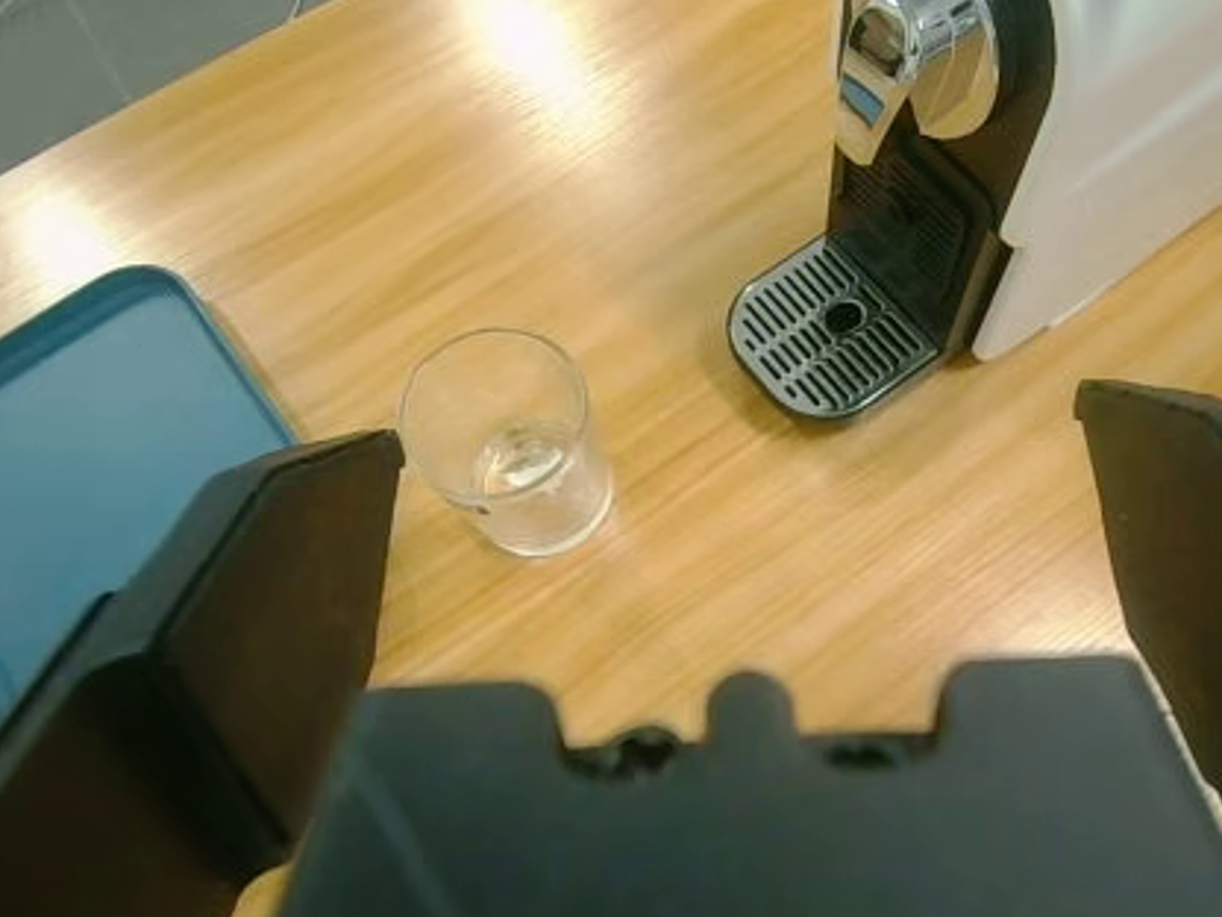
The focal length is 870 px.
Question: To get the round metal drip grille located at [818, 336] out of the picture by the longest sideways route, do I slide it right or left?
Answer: left

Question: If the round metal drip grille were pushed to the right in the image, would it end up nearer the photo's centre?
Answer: no

